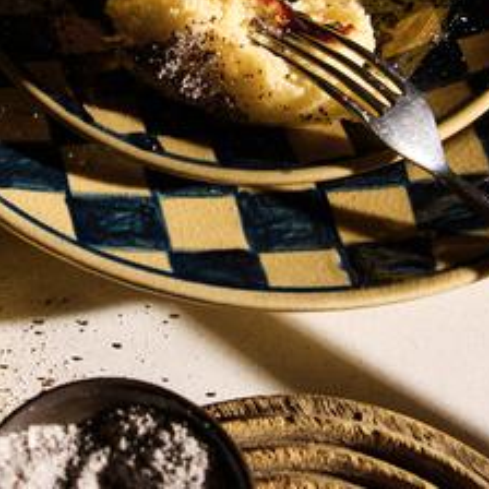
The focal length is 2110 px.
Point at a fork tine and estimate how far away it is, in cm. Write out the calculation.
Pixel: (324, 79)
Endpoints: (254, 29), (380, 114)
Size in the image = √((380 - 254)² + (114 - 29)²) = 152 px
Physical size ≈ 4.4 cm
Depth = focal length · physical size / size in the image = 2110 · 4.4 / 152 = 61.1 cm
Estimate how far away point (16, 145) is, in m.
0.61
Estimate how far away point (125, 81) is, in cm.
62.1
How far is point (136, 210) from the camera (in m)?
0.60
